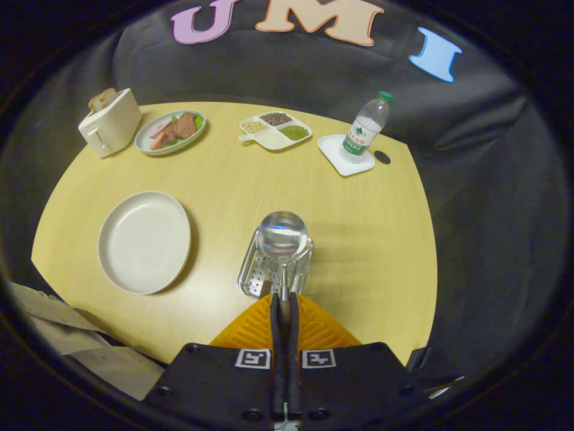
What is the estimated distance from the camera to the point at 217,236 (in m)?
0.34

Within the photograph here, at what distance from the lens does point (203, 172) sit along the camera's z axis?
402 millimetres

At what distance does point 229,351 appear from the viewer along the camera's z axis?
0.195 ft

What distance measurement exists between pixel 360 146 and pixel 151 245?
48.7 cm

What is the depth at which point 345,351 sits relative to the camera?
5.9 cm

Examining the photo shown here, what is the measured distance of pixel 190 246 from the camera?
0.30 m

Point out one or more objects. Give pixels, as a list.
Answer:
- water bottle (366, 127)

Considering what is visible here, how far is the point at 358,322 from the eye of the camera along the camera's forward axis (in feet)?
0.96

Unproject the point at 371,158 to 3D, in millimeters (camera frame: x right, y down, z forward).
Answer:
(223, -175, 465)

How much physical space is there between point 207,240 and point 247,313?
26.1cm

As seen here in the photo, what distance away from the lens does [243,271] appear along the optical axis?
0.929 feet

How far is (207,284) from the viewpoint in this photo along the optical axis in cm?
30.0

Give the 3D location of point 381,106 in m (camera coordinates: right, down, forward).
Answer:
(0.185, -0.248, 0.296)

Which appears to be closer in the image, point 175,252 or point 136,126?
point 175,252

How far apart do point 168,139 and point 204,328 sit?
508 millimetres

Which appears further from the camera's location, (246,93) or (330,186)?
(246,93)

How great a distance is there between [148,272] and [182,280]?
69mm
